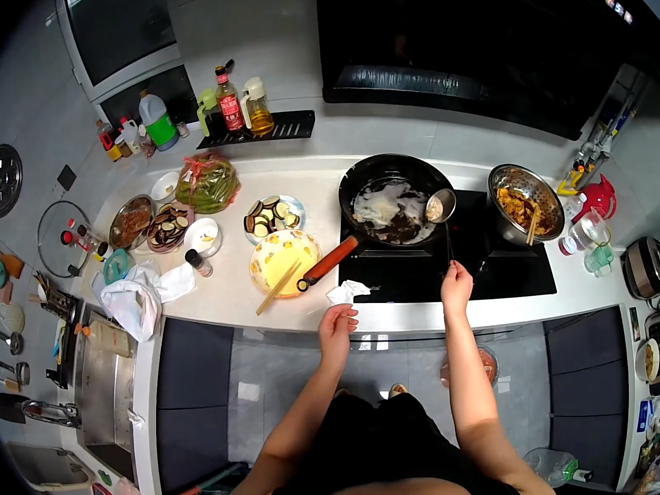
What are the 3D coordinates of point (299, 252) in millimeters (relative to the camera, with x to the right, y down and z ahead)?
(-91, 16, 781)

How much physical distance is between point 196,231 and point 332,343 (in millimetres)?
668

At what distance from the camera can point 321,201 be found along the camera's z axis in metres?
0.90

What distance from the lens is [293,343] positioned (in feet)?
4.80

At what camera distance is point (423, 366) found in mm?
1294

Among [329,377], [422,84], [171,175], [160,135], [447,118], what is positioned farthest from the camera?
[171,175]

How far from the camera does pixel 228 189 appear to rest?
90.4 centimetres

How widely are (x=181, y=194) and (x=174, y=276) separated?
313 millimetres

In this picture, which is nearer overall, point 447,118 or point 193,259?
point 193,259

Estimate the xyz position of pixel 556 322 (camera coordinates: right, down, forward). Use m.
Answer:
(1.349, 0.457, 1.094)

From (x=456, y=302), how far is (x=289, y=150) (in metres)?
0.79

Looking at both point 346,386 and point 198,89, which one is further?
point 346,386

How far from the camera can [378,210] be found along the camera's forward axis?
753 mm

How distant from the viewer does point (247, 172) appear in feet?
3.25

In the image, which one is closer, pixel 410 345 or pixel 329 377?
pixel 329 377

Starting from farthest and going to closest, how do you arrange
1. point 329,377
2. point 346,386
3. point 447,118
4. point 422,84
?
point 346,386
point 447,118
point 422,84
point 329,377

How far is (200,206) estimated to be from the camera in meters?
0.86

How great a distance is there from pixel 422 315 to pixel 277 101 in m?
0.79

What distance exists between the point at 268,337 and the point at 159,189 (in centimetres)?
100.7

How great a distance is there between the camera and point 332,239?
2.726ft

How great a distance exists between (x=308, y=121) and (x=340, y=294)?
1.820 ft

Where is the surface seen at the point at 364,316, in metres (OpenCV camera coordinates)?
(0.092, 0.184, 0.686)

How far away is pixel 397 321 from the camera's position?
0.69 m
